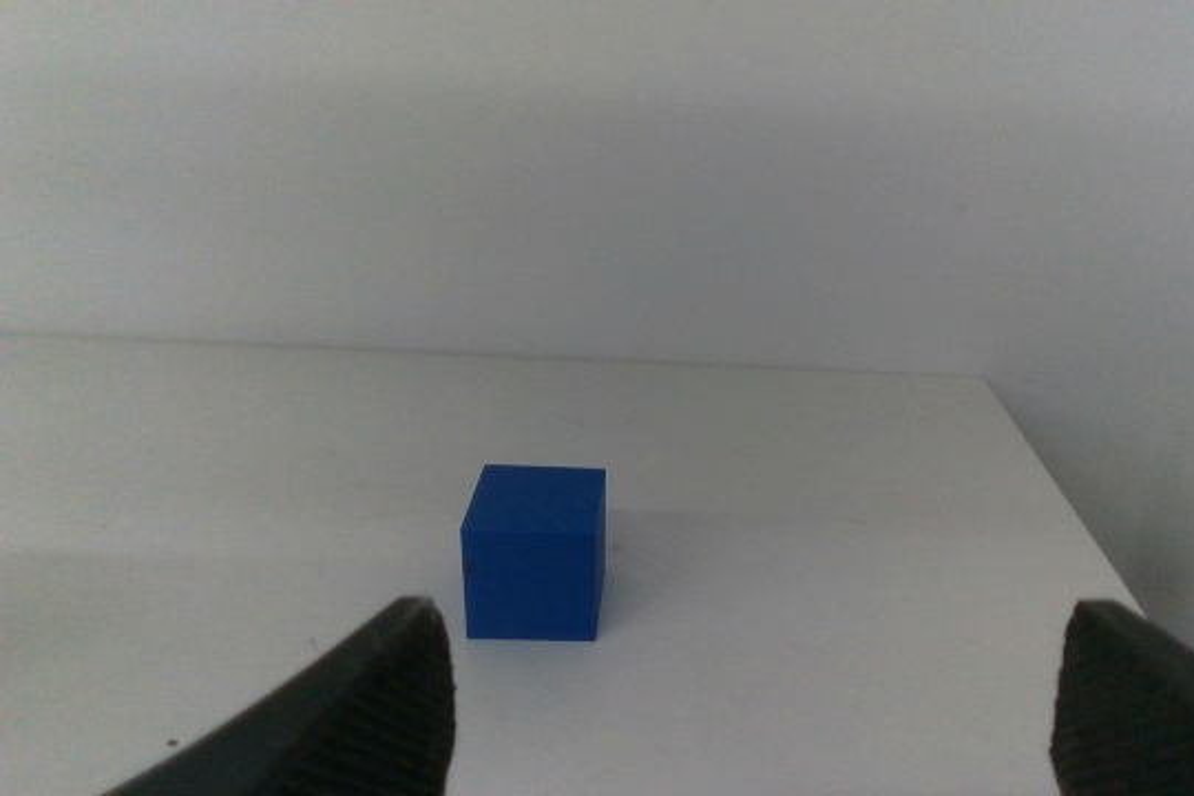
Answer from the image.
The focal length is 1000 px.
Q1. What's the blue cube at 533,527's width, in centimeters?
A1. 5.3 cm wide.

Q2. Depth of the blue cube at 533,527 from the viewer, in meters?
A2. I'd estimate 0.373 m.

